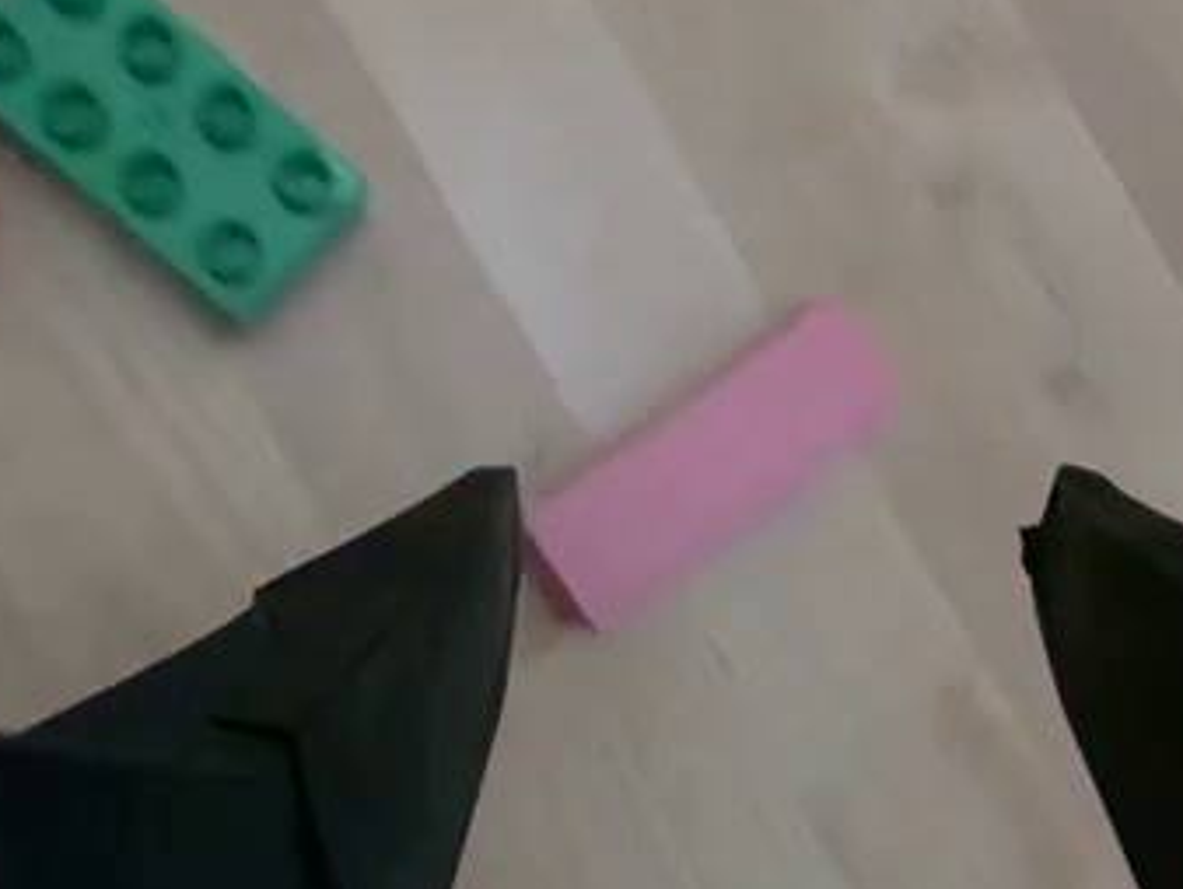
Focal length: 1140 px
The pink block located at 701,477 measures 2.6 centimeters across.
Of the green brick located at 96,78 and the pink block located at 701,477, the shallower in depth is the green brick.
